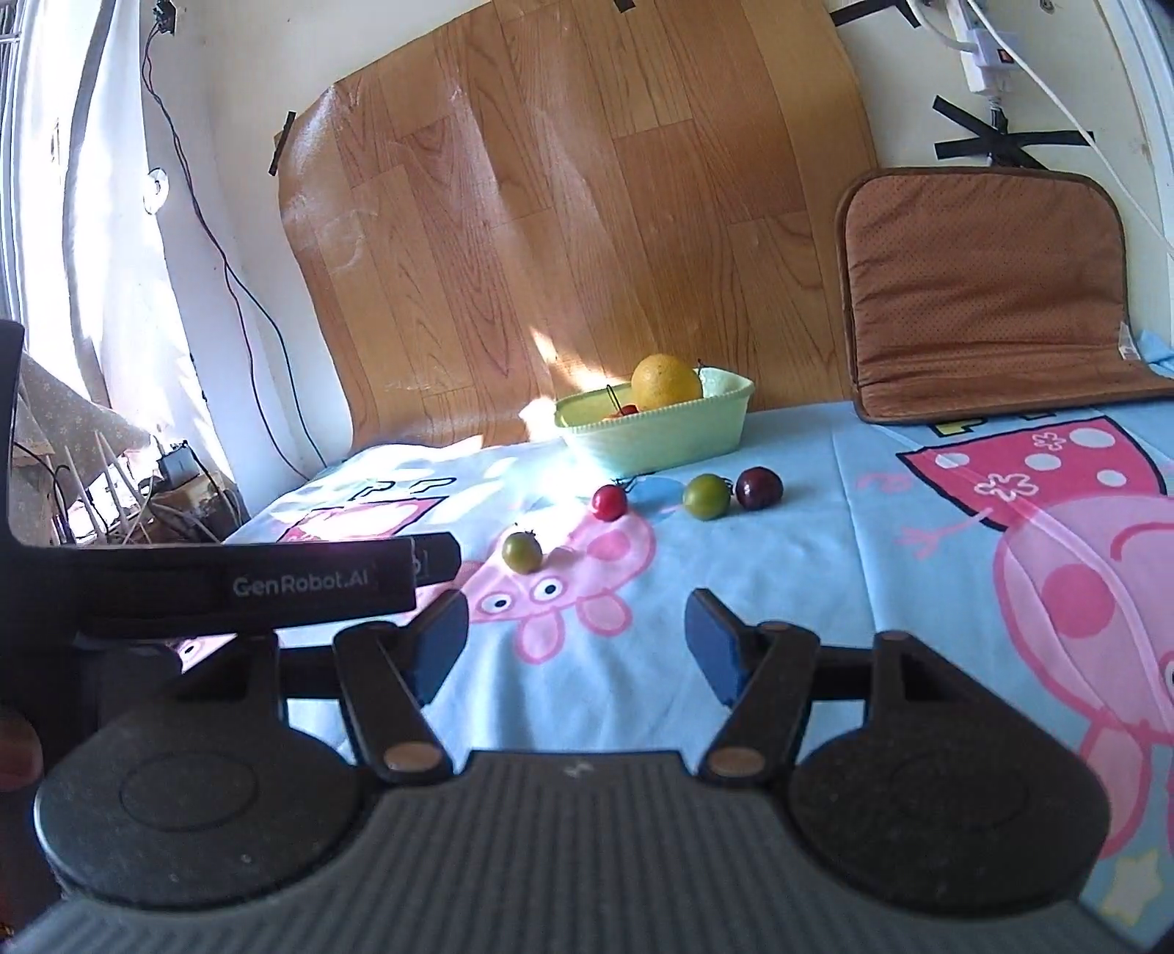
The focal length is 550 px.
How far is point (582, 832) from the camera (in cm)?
4.4
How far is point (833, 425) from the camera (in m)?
0.446
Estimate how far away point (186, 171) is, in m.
0.630
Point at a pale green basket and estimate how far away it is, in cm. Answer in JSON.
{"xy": [646, 442], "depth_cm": 43.6}
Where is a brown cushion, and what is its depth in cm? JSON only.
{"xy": [984, 282], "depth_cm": 42.5}
